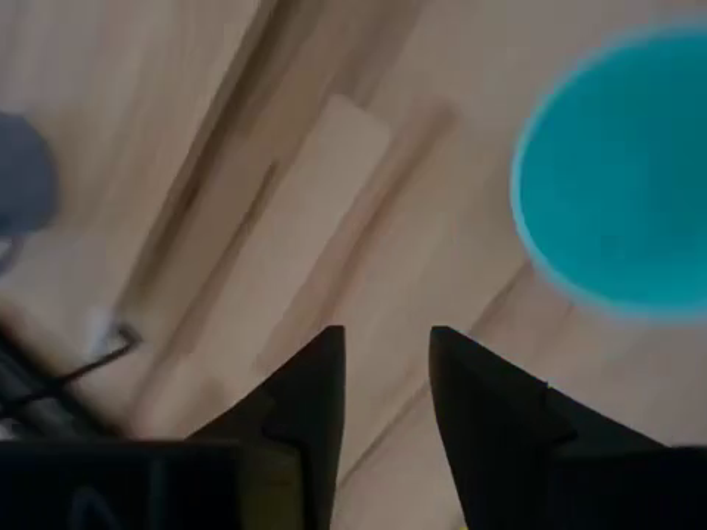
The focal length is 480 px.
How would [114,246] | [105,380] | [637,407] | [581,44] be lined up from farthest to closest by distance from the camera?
[105,380] → [114,246] → [637,407] → [581,44]

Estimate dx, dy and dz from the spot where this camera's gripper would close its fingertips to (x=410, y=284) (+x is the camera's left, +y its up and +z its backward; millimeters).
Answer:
(-24, 9, -159)

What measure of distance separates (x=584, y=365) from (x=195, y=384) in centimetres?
24.6

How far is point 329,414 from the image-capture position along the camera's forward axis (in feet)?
0.27

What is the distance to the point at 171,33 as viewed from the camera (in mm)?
231

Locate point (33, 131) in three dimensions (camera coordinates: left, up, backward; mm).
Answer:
(182, 76, -266)

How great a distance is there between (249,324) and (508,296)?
159 millimetres

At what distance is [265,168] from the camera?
0.28 meters

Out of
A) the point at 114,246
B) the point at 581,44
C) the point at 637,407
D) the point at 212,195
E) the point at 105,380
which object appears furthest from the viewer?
the point at 105,380

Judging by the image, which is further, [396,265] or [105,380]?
[105,380]

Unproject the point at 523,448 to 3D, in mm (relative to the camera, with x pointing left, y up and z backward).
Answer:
(-22, -23, -61)

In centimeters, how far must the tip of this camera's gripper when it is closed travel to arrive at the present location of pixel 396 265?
16.1

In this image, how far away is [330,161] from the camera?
10.53 inches

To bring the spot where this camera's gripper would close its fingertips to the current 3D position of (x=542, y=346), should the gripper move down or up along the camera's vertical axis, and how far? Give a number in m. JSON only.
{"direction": "down", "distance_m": 0.023}

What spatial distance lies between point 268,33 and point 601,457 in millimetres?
270

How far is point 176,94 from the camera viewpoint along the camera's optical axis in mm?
237

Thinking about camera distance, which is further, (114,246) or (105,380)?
(105,380)

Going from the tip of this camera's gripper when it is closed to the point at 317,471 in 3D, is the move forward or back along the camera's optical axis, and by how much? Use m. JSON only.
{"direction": "back", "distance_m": 0.037}

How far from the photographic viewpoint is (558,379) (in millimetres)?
255

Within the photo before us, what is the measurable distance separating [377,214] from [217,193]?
10.2 cm

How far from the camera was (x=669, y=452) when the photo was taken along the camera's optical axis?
1.50 inches

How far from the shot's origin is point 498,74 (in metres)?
0.23

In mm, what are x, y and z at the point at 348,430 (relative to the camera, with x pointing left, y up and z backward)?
(3, -105, -301)

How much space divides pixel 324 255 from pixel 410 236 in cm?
5.2

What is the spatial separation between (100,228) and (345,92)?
6.21 inches

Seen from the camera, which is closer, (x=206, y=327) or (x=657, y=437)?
(x=657, y=437)

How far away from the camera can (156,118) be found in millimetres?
243
